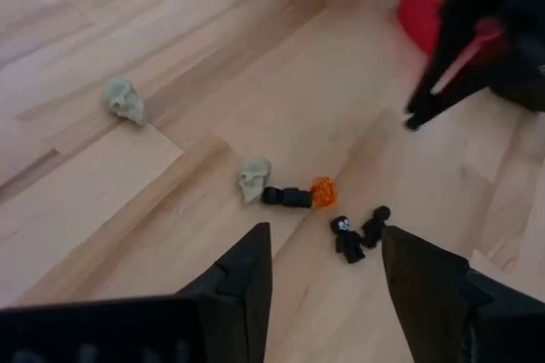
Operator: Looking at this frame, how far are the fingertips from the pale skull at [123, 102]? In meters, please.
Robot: roughly 0.175 m
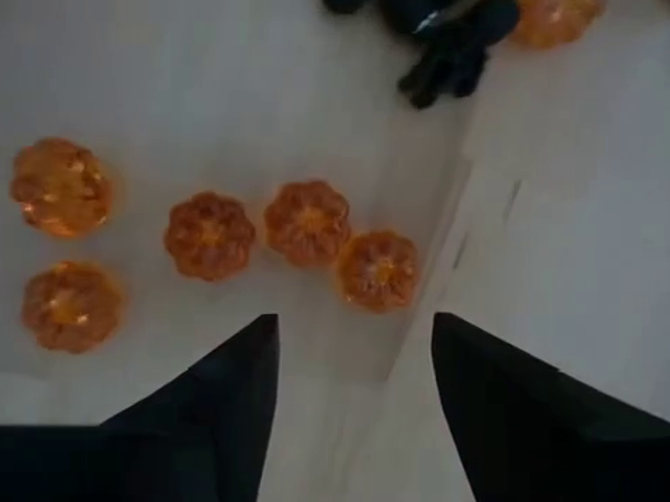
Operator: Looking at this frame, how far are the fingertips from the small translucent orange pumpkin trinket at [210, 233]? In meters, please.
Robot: roughly 0.043 m
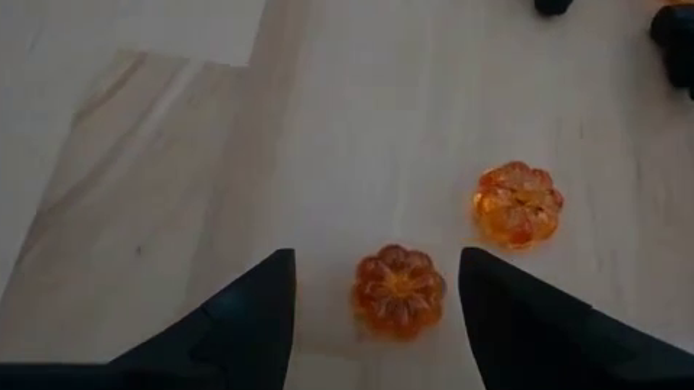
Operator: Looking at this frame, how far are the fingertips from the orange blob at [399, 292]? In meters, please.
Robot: roughly 0.013 m
